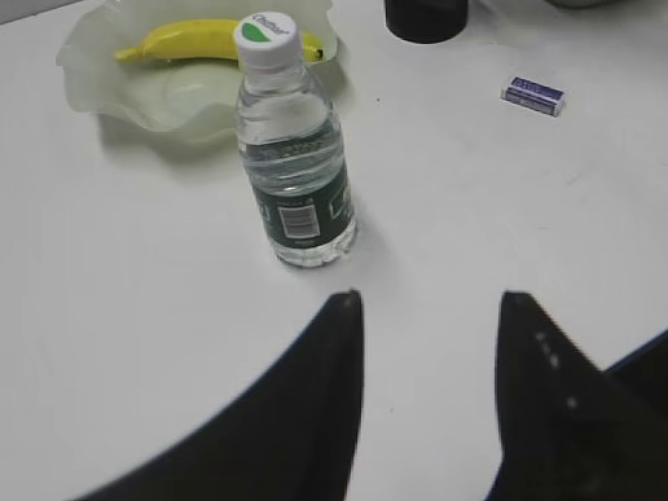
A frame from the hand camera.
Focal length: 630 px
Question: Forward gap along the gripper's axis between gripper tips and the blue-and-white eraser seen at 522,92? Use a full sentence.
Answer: The along-axis distance from the fingertips to the blue-and-white eraser seen at 522,92 works out to 0.400 meters.

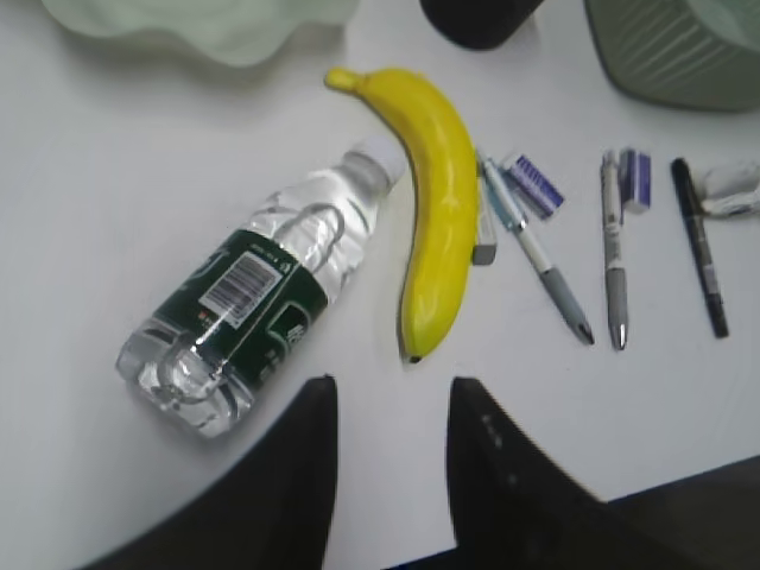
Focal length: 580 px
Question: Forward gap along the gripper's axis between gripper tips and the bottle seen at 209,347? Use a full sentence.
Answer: The along-axis distance from the fingertips to the bottle seen at 209,347 works out to 0.116 meters.

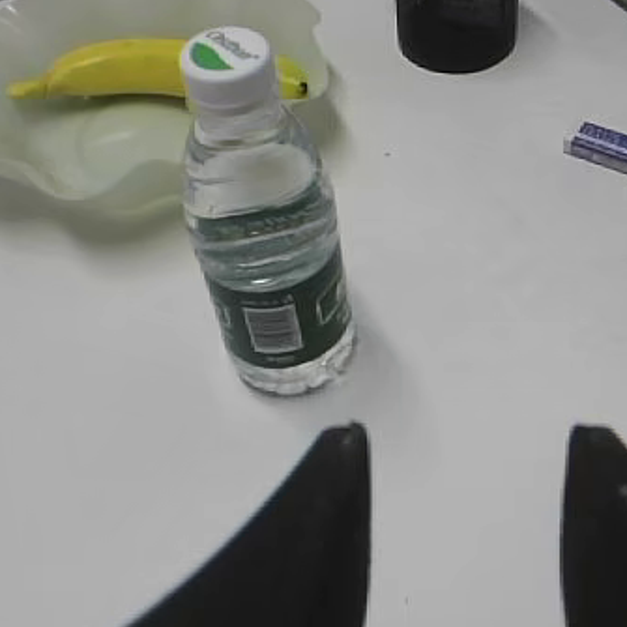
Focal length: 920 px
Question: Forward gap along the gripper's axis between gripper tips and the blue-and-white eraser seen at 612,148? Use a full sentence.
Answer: The along-axis distance from the fingertips to the blue-and-white eraser seen at 612,148 works out to 0.397 meters.

